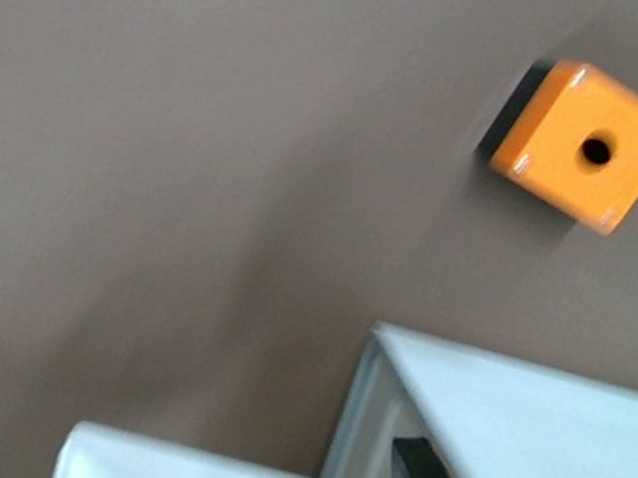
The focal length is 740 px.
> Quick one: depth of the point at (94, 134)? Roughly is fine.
Around 47 centimeters.
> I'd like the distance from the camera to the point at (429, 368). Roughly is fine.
It's 48 centimeters away.
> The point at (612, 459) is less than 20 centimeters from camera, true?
No.
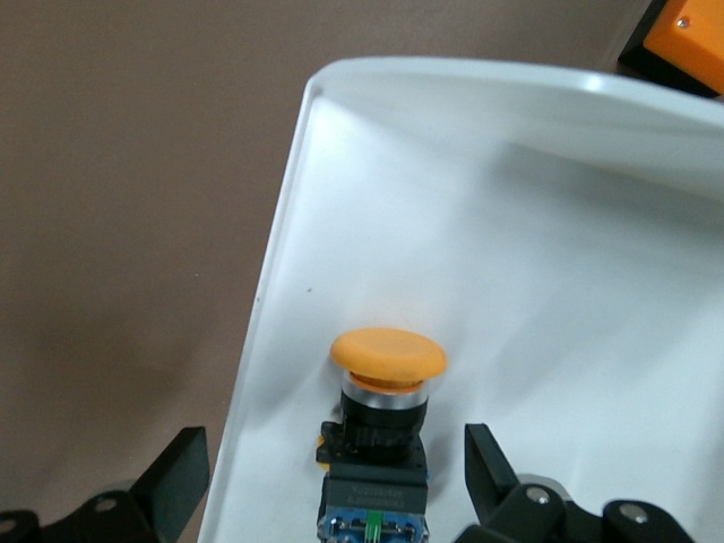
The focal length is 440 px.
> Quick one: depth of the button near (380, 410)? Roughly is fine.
Around 14 centimeters.
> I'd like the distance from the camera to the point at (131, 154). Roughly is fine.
It's 36 centimeters away.
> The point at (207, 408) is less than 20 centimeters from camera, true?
No.
